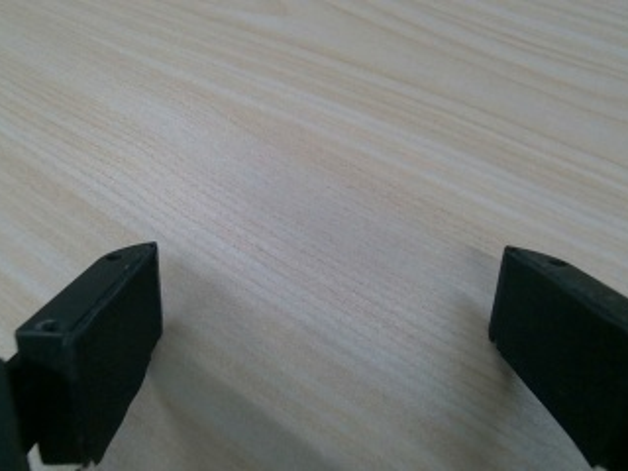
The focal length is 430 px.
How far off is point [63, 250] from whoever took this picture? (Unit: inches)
The distance between the camera and point [63, 250] comes out to 4.3 inches.
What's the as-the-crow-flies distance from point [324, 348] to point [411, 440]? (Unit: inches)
The estimated distance from point [411, 440] to point [324, 348] is 1.1 inches.
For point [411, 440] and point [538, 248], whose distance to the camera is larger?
Between point [411, 440] and point [538, 248], the more distant from the lens is point [538, 248].
